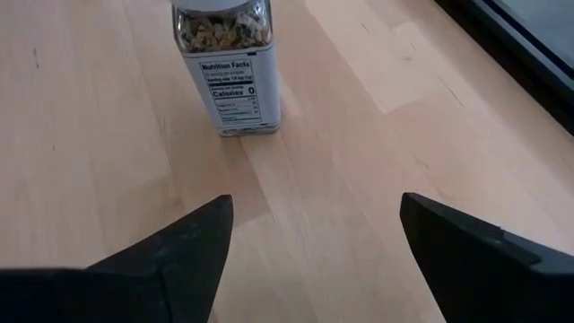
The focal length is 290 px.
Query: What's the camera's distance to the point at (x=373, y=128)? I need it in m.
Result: Looks like 0.197 m.
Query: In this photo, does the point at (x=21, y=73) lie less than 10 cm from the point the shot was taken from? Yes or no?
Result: No.
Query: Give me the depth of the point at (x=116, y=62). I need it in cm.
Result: I'd estimate 23.0 cm.
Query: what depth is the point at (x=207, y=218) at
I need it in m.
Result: Estimated at 0.084 m.
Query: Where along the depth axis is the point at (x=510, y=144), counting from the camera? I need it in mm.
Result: 190 mm, roughly.
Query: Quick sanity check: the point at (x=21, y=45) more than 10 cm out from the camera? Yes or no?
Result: Yes.
